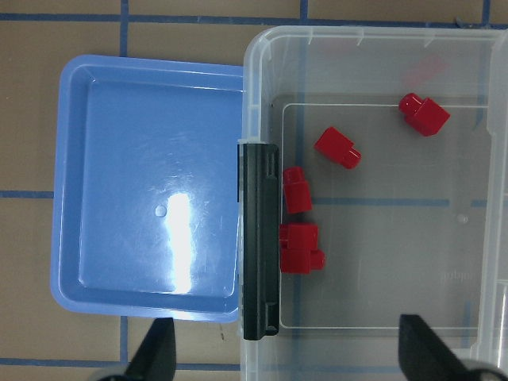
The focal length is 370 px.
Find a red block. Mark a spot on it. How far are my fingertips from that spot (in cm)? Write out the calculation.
Where the fingertips would meet: pixel (284, 324), depth ≈ 16.0 cm
Red block: pixel (425, 115), depth ≈ 46.3 cm
Ahead = object depth − fingertip depth = 46.3 − 16.0 = 30.3 cm
Right of the fingertips ≈ 20.1 cm
Down from the fingertips ≈ -15.4 cm
Total distance = √(ahead² + right² + down²) = √(30.3² + 20.1² + (-15.4)²) = 39.5 cm
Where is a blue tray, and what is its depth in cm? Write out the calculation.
Position in the image: (145, 213)
Edges: (143, 315), (154, 60)
Span in the image = √((154 − 143)² + (315 − 60)²) = 255 px
Real span ≈ 33.0 cm
Depth = focal length × real span ÷ span in the image = 370 × 33.0 ÷ 255 = 47.9 cm
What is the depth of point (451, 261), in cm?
50.4
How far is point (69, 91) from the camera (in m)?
0.470
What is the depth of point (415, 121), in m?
0.475
